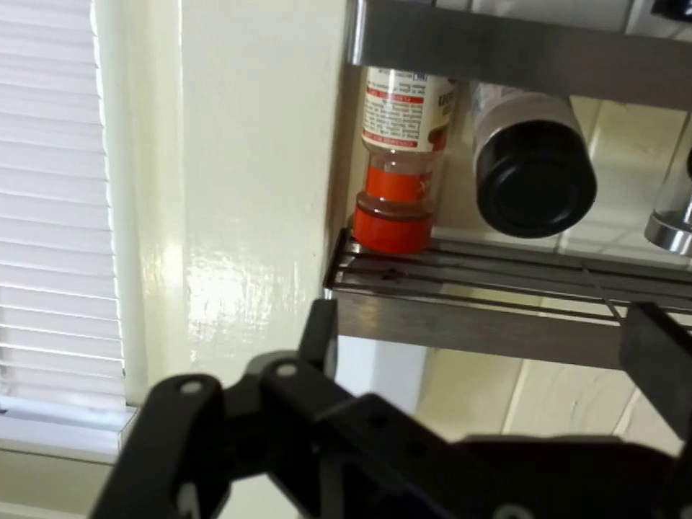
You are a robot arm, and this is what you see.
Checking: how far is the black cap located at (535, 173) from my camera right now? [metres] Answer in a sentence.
The depth of the black cap located at (535, 173) is 0.186 m.
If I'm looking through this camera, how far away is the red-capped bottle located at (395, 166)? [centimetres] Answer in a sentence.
The red-capped bottle located at (395, 166) appears at a camera distance of 26.4 cm.
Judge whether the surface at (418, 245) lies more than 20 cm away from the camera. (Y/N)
Y
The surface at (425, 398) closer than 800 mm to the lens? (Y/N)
Y
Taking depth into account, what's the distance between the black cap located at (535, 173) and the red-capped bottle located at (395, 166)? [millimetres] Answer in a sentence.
The vector from the black cap located at (535, 173) to the red-capped bottle located at (395, 166) has a length of 90 mm.
